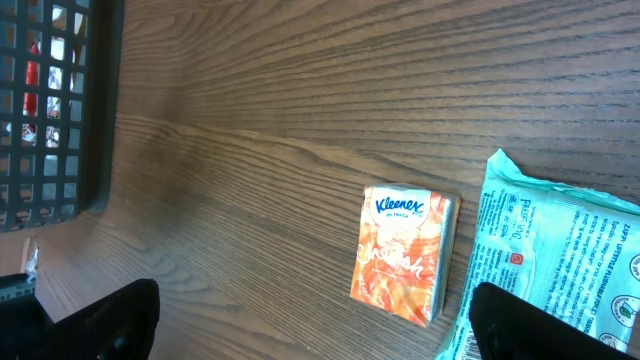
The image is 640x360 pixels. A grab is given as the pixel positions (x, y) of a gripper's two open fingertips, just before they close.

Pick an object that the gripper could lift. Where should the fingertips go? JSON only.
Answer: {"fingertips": [[354, 237], [476, 256]]}

